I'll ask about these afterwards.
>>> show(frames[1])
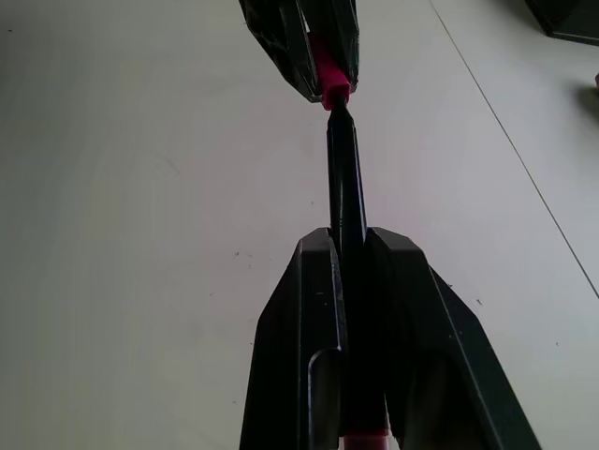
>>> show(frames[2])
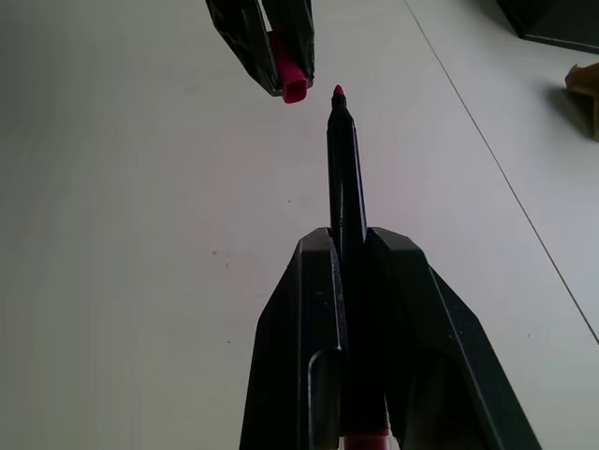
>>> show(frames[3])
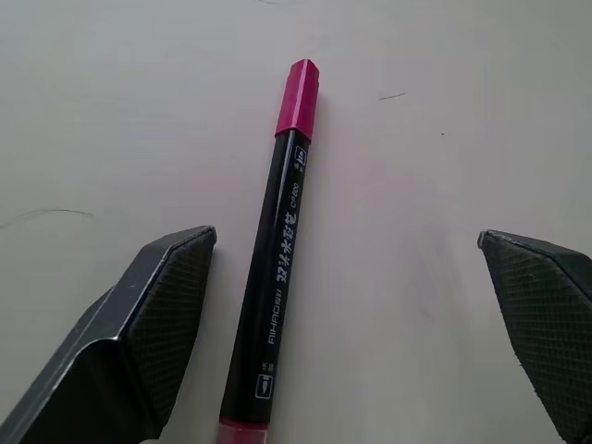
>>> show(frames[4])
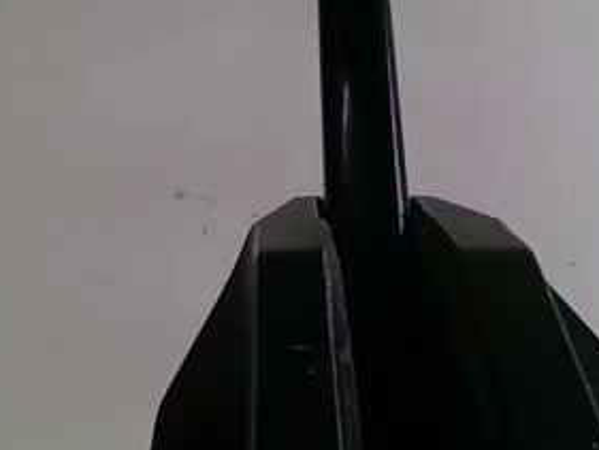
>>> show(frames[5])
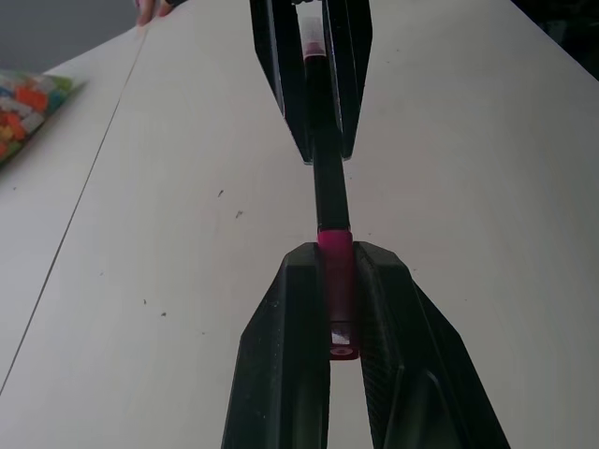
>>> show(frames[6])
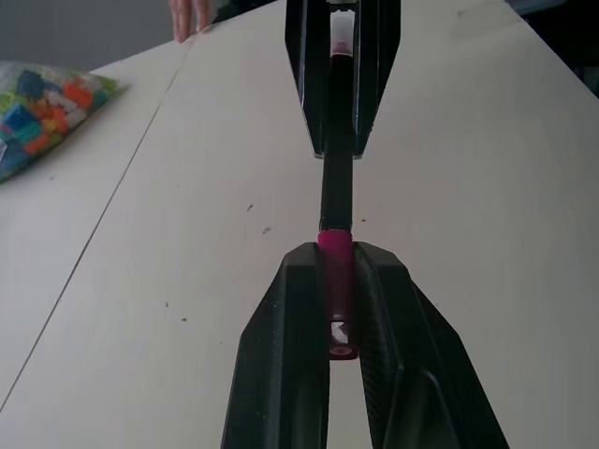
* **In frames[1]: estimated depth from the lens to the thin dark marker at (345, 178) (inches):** 3.9
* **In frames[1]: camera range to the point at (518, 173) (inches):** 12.4
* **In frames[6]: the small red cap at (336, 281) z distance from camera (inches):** 3.5
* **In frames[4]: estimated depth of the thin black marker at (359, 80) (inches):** 4.0
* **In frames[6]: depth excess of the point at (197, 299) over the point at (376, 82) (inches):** 4.1
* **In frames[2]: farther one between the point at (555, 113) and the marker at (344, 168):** point at (555, 113)
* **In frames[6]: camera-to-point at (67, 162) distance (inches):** 15.7
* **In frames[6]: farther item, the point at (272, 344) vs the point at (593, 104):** point at (593, 104)
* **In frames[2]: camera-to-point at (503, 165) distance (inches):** 13.2
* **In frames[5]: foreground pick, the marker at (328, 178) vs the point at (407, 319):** point at (407, 319)
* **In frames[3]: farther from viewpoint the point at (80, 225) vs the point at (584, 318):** point at (80, 225)
